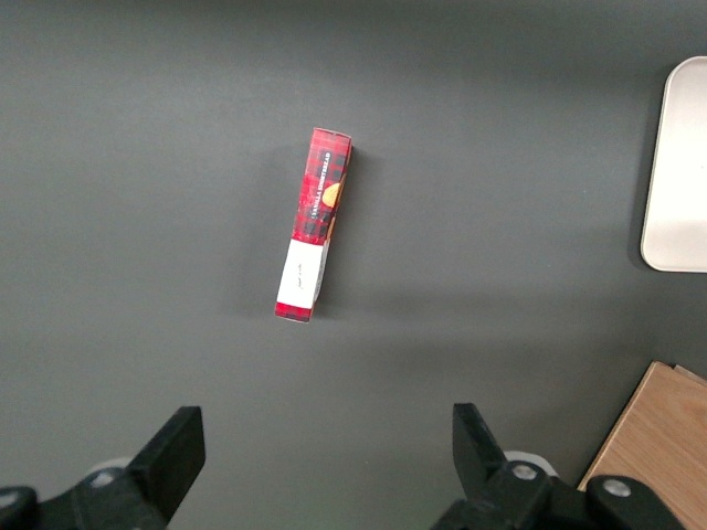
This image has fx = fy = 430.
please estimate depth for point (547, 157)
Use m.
0.532
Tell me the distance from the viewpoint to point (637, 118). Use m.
0.527
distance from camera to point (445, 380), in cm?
58.5
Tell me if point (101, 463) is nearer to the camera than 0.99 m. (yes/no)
yes
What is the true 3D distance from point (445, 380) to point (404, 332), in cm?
9.0
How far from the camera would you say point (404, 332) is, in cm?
57.0
